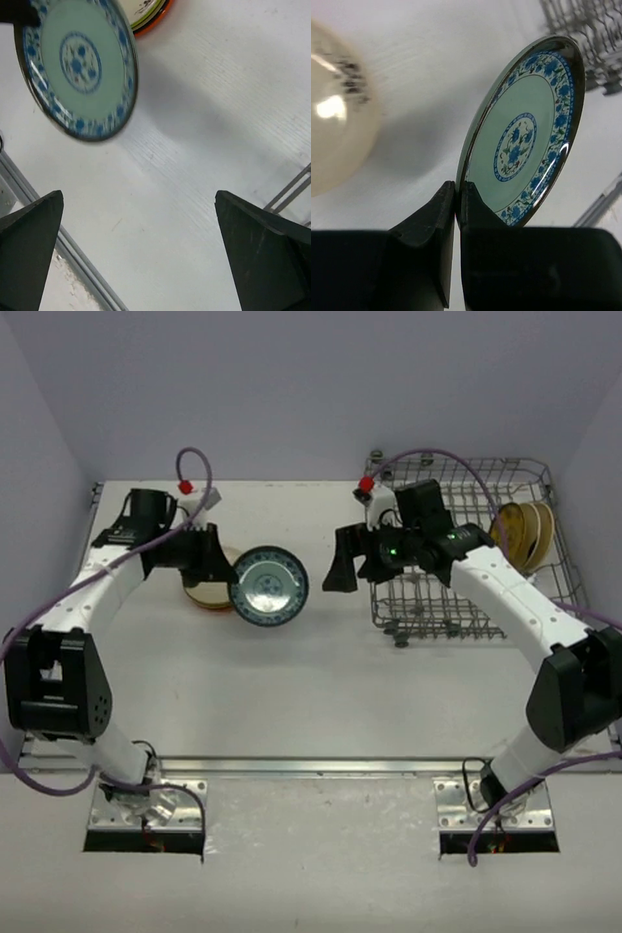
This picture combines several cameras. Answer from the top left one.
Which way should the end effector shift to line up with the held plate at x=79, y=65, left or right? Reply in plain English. With respect to the fingers, the held plate at x=79, y=65 is located on the left.
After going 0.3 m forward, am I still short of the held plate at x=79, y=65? No.
